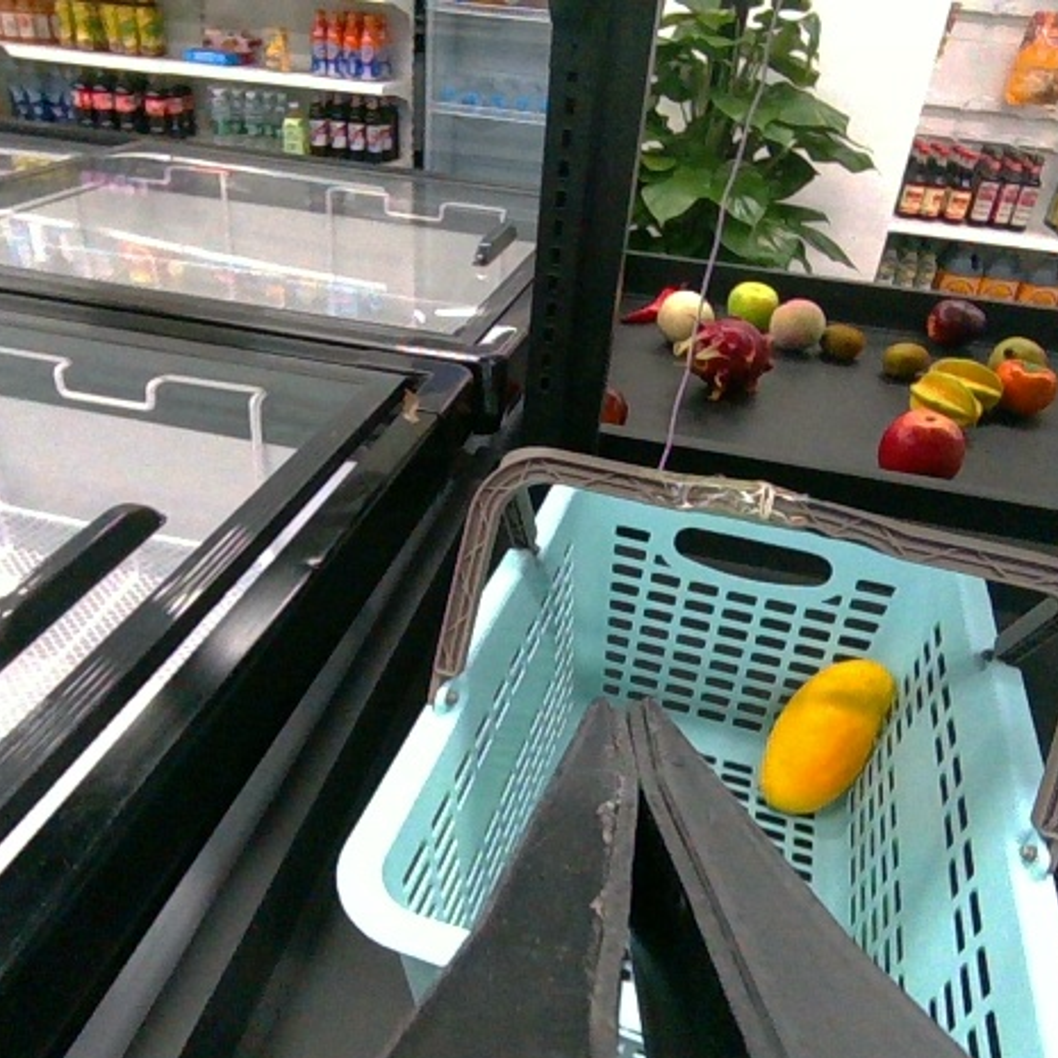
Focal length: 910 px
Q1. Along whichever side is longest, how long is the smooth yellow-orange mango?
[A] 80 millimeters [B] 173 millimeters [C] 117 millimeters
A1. [C] 117 millimeters

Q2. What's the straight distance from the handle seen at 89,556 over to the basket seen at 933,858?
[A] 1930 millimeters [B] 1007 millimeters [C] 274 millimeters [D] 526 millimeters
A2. [D] 526 millimeters

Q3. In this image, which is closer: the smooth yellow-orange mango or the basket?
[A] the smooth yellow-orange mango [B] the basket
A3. [B] the basket

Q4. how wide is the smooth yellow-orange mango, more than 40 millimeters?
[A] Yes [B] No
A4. [A] Yes

